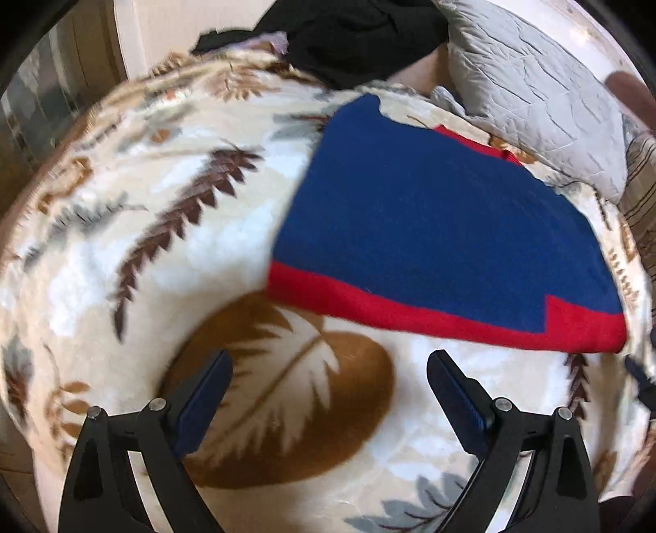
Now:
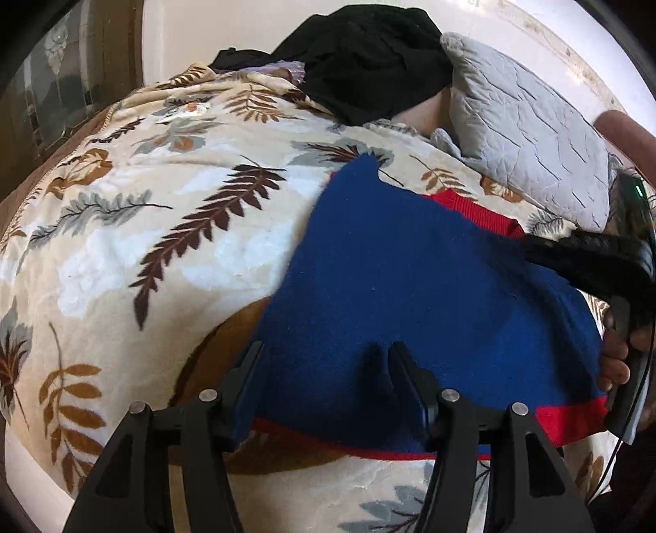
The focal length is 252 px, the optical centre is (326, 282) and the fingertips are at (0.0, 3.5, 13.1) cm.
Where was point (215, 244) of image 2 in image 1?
[187, 243]
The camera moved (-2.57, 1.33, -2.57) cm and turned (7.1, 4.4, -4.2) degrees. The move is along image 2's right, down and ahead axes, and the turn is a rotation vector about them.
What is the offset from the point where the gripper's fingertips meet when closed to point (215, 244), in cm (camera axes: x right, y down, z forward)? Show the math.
In image 1: (187, 243)
Lens distortion: too large to triangulate
Estimated depth ≈ 18.6 cm
Right of the camera ≈ -8.9 cm
Down from the camera ≈ -3.0 cm
Offset = (right, down, depth) − fingertips = (-8.9, -3.0, 18.6) − (0.0, 3.5, 13.1) = (-8.9, -6.5, 5.5) cm
Between the fingers? no
